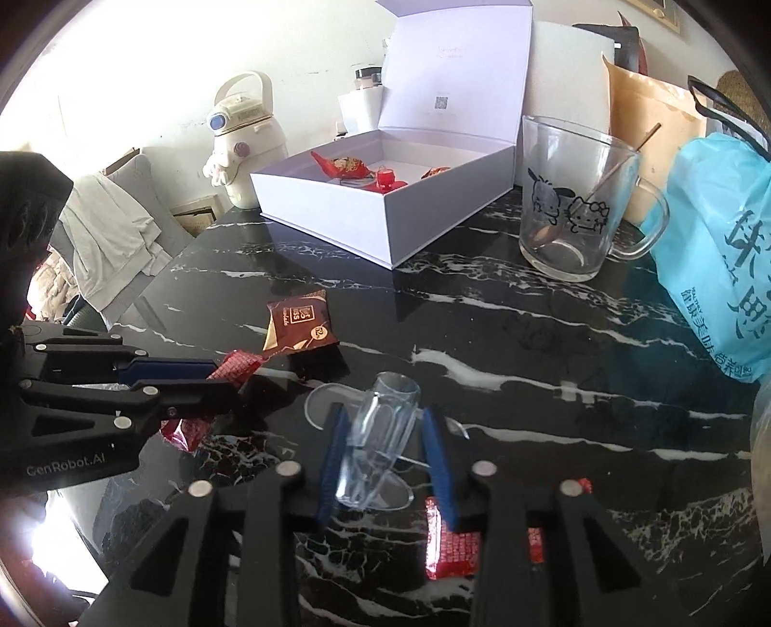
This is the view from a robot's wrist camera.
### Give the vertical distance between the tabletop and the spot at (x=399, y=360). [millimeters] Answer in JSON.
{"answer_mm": 0}

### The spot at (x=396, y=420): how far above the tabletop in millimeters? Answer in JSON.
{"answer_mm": 21}

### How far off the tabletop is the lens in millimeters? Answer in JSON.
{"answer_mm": 130}

